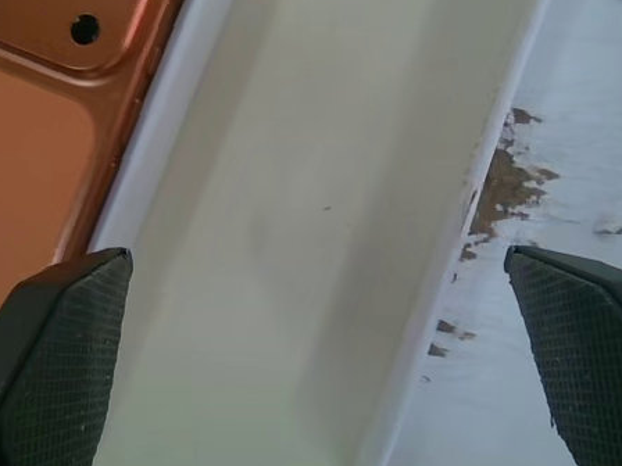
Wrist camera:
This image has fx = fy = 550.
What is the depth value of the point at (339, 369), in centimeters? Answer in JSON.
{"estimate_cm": 15.4}
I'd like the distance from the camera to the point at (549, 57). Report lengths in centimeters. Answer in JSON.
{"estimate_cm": 14.9}
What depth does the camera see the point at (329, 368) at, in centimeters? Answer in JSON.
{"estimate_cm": 15.4}
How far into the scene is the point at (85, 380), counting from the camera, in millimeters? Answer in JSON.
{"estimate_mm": 76}
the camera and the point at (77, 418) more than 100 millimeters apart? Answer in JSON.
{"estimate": false}
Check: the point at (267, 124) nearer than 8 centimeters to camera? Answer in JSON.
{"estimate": false}
